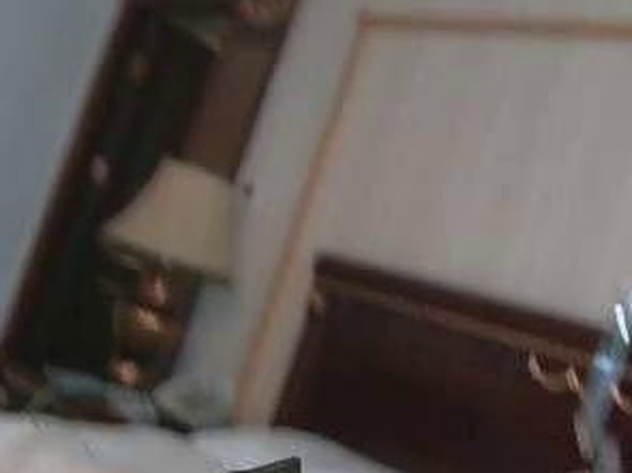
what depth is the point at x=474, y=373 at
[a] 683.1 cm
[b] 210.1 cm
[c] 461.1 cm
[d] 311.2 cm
[b] 210.1 cm
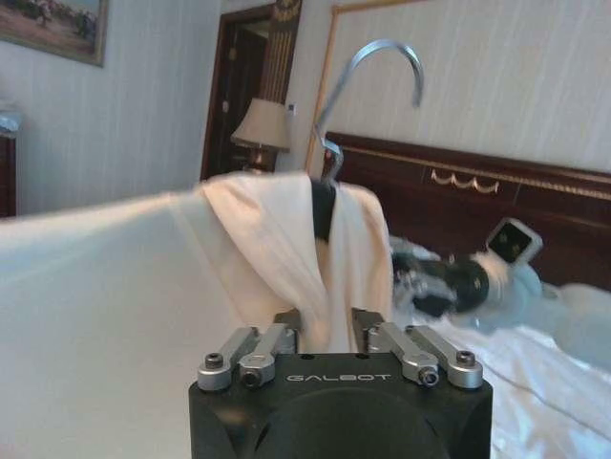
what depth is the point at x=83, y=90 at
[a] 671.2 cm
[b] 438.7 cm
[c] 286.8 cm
[c] 286.8 cm
